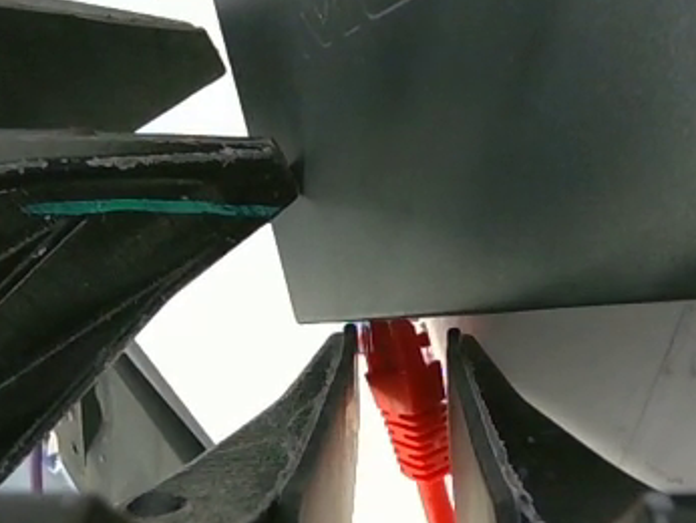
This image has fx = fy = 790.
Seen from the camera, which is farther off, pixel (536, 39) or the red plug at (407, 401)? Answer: red plug at (407, 401)
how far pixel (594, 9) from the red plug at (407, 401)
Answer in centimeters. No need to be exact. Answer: 8
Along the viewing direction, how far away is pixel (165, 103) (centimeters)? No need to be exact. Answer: 17
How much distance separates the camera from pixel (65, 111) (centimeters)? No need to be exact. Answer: 16
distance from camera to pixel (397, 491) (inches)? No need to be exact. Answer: 7
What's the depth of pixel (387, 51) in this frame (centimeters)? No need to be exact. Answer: 11
